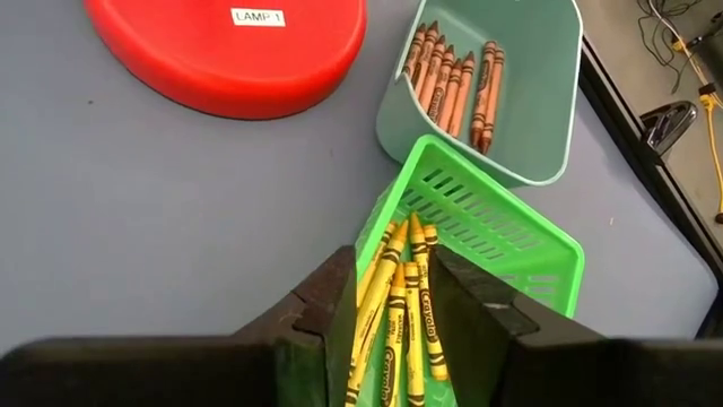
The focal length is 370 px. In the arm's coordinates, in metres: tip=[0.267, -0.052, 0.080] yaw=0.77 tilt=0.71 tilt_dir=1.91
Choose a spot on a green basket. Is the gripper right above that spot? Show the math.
Green basket: pixel (493, 230)
Where the gripper would land: (322, 283)
Gap right in the image: about 0.090 m
Gap up in the image: about 0.030 m
Image right, in the arm's axes = (cos(yaw), sin(yaw)) = (cos(0.77), sin(0.77)) = (0.718, 0.696)
Image up, in the arm's axes = (-sin(yaw), cos(yaw)) = (-0.696, 0.718)
Move = gap right * image right + gap up * image up = 0.090 * (0.718, 0.696) + 0.030 * (-0.696, 0.718) = (0.044, 0.084) m
Goal = tip + move = (0.267, -0.052) + (0.044, 0.084) = (0.311, 0.032) m
Distance to move = sqrt(0.044^2 + 0.084^2) = 0.095 m
Lined up (within 0.02 m)? 0.095 >= 0.02, so no
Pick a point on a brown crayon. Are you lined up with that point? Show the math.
Brown crayon: pixel (468, 66)
Where the gripper would land: (322, 283)
Gap right in the image: about 0.099 m
Gap up in the image: about 0.153 m
Image right, in the arm's axes = (cos(yaw), sin(yaw)) = (cos(0.77), sin(0.77)) = (0.718, 0.696)
Image up, in the arm's axes = (-sin(yaw), cos(yaw)) = (-0.696, 0.718)
Move = gap right * image right + gap up * image up = 0.099 * (0.718, 0.696) + 0.153 * (-0.696, 0.718) = (-0.035, 0.179) m
Goal = tip + move = (0.267, -0.052) + (-0.035, 0.179) = (0.232, 0.127) m
Distance to move = sqrt((-0.035)^2 + 0.179^2) = 0.182 m
Lined up (within 0.02 m)? 0.182 >= 0.02, so no
